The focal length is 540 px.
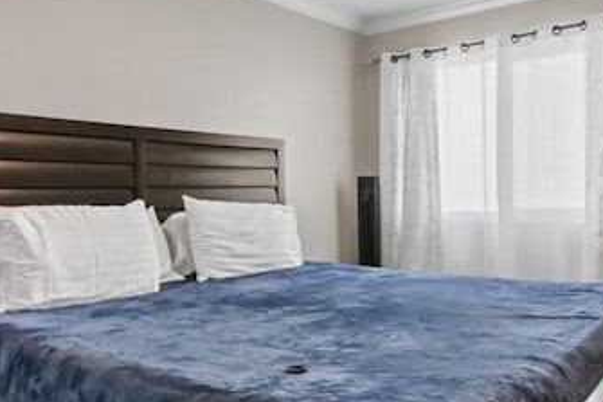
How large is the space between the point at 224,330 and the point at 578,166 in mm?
2575

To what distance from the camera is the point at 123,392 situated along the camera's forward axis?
134cm

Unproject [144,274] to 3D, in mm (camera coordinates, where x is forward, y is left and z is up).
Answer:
(2491, 652, -316)

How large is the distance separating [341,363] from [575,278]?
2536mm

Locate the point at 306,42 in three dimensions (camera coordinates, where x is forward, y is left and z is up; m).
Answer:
(4.08, -0.06, 1.20)

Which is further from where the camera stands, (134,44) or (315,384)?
(134,44)

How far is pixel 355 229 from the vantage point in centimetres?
443

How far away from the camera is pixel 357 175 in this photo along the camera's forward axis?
4.53 m

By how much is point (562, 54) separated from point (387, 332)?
8.48 ft

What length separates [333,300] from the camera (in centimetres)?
220

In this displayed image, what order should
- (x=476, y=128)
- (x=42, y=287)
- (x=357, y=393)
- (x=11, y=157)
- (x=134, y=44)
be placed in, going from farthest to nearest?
(x=476, y=128)
(x=134, y=44)
(x=11, y=157)
(x=42, y=287)
(x=357, y=393)

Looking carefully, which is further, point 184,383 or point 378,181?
point 378,181

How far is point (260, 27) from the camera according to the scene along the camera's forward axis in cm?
376

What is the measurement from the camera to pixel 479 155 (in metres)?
3.74

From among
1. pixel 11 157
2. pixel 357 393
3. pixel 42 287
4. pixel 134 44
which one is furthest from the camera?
pixel 134 44

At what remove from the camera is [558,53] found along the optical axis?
3.30 metres

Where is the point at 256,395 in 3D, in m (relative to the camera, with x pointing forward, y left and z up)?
(1.15, 0.08, -0.40)

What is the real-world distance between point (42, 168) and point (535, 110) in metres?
2.87

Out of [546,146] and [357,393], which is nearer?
[357,393]

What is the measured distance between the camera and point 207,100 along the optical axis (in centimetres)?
347

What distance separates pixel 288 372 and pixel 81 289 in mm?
1280

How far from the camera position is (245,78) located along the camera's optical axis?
3.69 metres

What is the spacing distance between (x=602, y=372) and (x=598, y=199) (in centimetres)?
187
